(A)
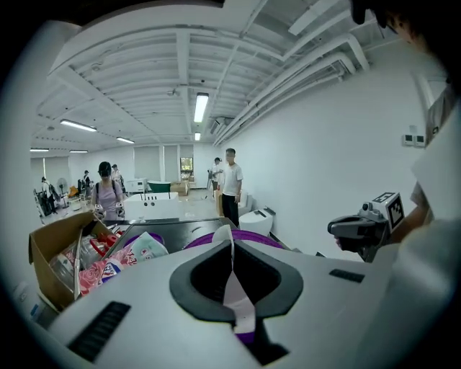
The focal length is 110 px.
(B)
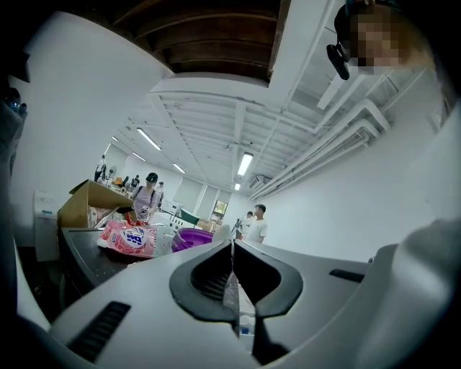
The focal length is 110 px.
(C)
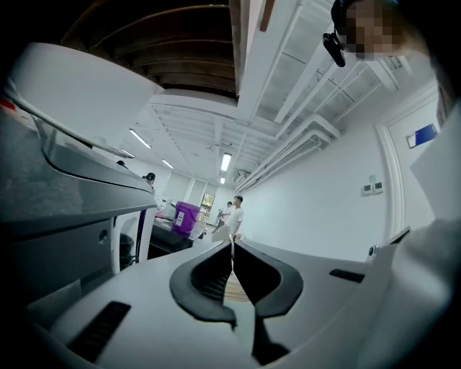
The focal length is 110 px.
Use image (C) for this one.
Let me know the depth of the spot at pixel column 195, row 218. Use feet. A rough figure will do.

2

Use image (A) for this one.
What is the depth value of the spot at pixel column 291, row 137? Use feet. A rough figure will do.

5

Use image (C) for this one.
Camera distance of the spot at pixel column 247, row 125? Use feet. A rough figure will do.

5

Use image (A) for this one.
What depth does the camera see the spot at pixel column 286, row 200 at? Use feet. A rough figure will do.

6

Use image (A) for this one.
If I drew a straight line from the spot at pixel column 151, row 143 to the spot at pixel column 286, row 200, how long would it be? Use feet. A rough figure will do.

17

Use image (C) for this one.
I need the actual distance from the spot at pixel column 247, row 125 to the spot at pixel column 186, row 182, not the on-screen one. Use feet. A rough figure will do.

12

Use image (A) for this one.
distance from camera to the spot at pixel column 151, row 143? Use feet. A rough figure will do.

13

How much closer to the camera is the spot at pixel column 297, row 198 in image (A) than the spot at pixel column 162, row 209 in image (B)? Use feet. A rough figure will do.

10

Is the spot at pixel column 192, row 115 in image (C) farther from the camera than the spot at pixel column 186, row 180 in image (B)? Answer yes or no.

No.

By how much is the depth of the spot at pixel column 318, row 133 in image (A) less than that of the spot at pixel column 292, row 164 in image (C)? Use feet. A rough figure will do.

3

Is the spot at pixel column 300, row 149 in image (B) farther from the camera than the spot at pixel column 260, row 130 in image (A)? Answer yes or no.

No.

